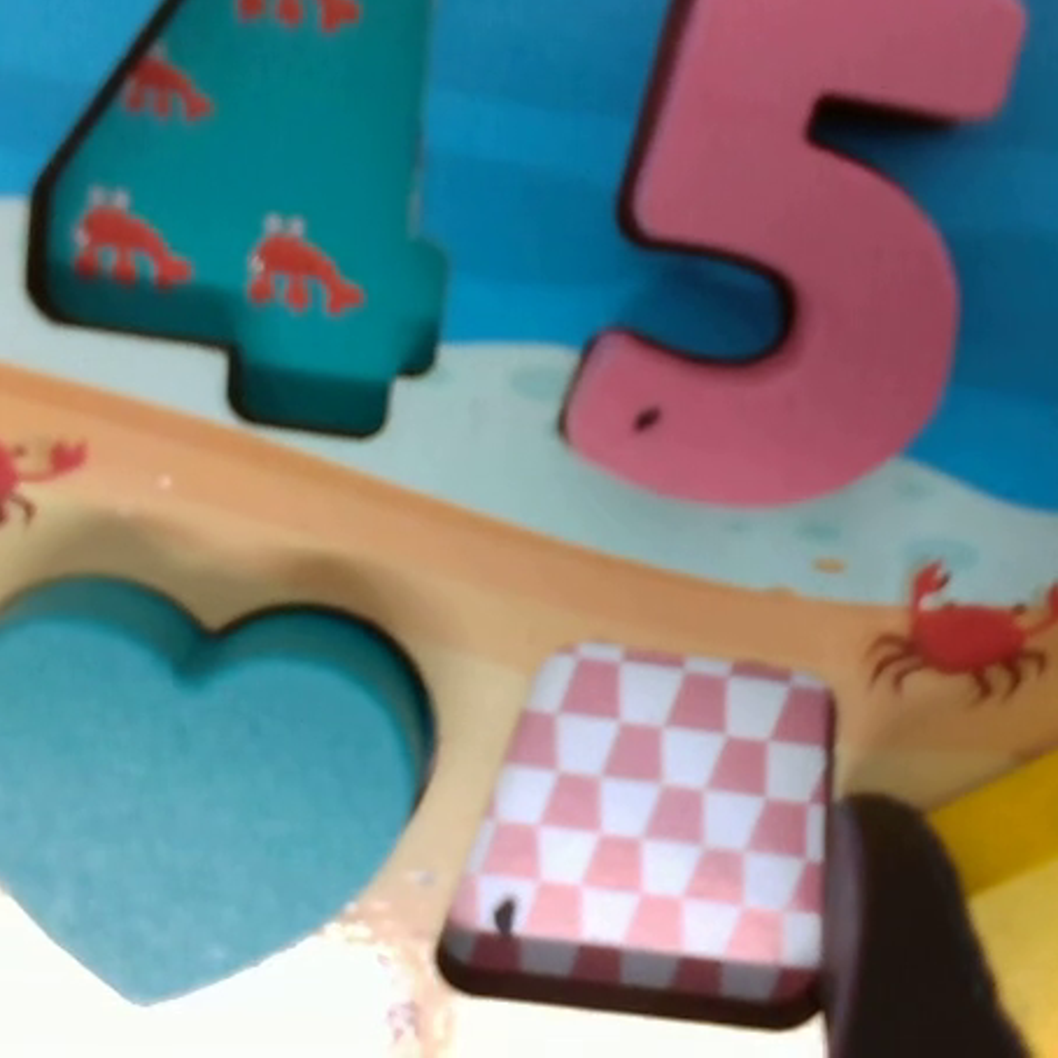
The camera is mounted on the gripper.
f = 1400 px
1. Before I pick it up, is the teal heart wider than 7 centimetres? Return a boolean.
false
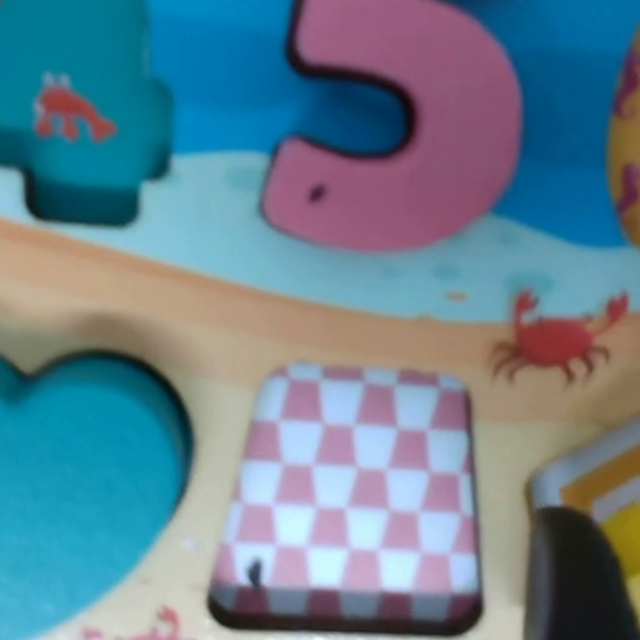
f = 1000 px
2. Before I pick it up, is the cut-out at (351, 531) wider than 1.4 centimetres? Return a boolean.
true
